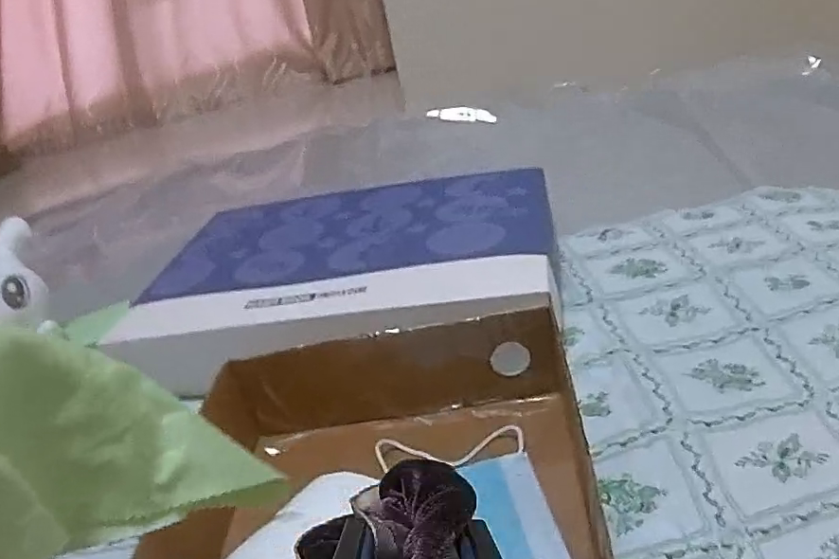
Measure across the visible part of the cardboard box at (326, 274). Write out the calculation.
True size ≈ 37.4 cm
Opposite edges: (111, 329), (550, 217)
Size in pixels = √((550 - 111)² + (329 - 217)²) = 453 px
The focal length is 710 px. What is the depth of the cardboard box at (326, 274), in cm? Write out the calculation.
Distance = focal length · true size / size in pixels = 710 · 37.4 / 453 = 58.6 cm
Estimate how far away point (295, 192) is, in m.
0.928
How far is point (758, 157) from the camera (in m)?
0.763
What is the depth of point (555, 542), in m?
0.321
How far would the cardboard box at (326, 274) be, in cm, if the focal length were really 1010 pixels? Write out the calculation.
Distance = focal length · true size / size in pixels = 1010 · 37.4 / 453 = 83.4 cm
